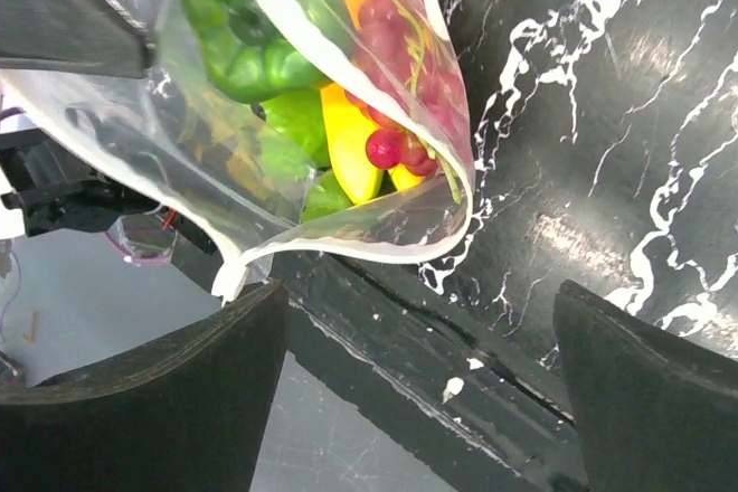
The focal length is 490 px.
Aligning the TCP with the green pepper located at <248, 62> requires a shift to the left.
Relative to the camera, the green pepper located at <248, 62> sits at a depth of 20cm.
